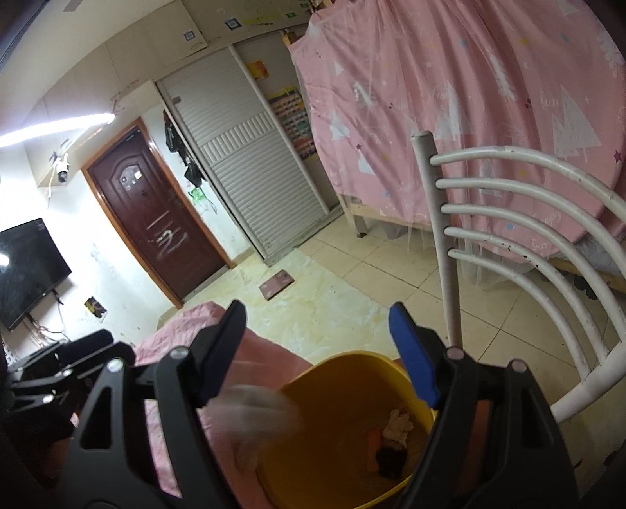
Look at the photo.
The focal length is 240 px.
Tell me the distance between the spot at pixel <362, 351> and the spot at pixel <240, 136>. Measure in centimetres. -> Approx. 197.4 cm
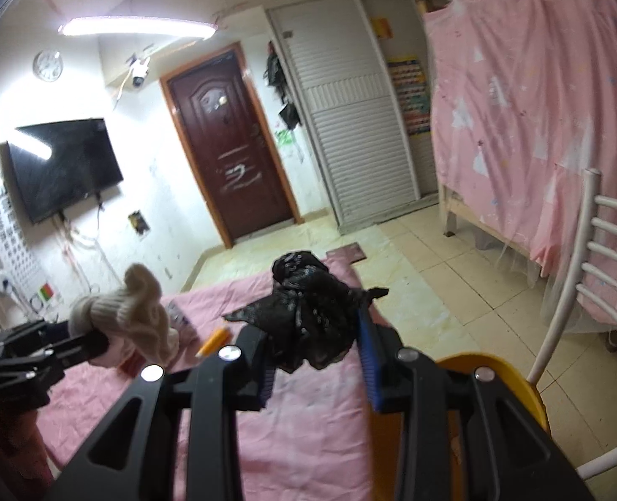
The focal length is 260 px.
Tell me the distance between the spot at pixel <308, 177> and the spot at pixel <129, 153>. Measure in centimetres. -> Approx. 176.4 cm
